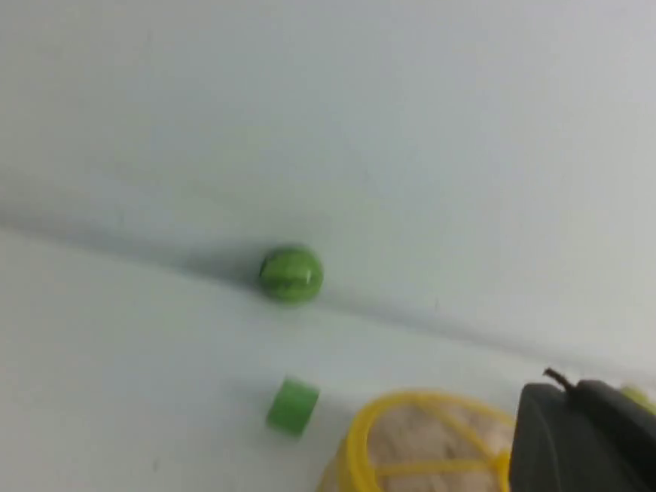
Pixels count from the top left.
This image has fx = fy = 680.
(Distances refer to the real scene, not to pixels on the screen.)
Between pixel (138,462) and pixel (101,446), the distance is 1.2 inches.
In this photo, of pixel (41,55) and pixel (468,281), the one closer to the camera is pixel (41,55).
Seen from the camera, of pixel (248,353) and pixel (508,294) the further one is pixel (508,294).
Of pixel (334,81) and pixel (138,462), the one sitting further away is pixel (334,81).
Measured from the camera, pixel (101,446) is 18.7 inches away.
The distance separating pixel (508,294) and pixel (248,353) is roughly 11.8 inches.
